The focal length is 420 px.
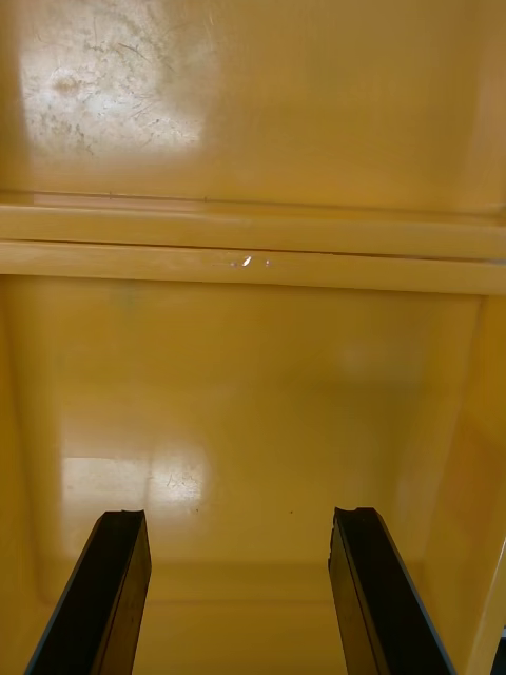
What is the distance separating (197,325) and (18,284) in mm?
111

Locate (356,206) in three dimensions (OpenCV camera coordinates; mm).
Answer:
(67, -71, 243)

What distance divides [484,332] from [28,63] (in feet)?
1.014

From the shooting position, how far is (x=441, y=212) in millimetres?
247

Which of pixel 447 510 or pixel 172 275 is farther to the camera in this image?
pixel 447 510

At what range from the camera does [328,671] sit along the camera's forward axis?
31.4cm

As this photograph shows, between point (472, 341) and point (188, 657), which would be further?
point (188, 657)

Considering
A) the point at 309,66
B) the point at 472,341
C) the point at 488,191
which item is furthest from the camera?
the point at 472,341

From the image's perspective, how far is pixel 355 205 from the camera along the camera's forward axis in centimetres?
24.3

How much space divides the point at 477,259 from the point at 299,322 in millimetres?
107

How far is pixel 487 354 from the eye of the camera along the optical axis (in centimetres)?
26.3

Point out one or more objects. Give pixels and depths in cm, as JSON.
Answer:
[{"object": "yellow bin", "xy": [254, 401], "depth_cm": 27.8}]

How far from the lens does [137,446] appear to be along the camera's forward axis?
28.5 centimetres

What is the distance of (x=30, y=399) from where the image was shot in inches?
10.71

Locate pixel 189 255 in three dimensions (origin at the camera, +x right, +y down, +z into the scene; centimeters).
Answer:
(-2.4, -3.2, 18.5)

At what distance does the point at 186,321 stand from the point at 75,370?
0.261 ft

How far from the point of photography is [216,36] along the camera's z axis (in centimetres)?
21.5

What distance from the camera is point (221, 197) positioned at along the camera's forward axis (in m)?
0.239
